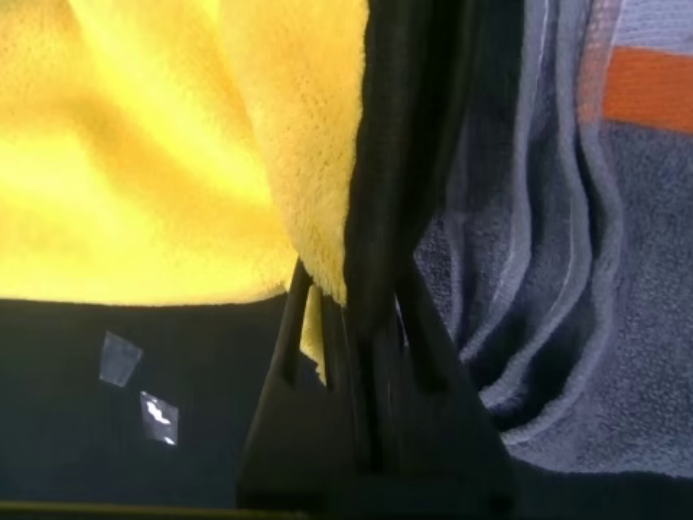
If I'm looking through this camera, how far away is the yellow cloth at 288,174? around 13.0cm
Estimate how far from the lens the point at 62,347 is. around 22.5cm
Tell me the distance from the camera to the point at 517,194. around 15.2cm
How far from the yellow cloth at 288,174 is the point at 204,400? around 13.7cm
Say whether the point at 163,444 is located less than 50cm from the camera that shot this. yes
